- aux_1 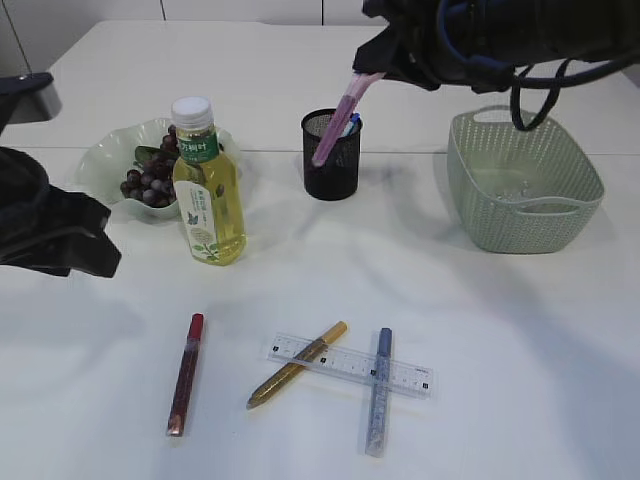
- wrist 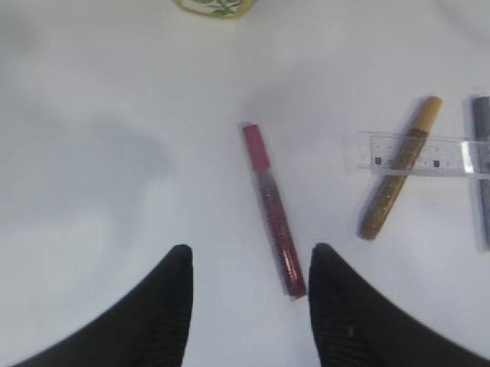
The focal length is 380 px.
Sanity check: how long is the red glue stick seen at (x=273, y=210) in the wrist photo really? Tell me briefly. Around 129 mm long.
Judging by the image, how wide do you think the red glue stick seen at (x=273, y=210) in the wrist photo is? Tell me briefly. About 16 mm.
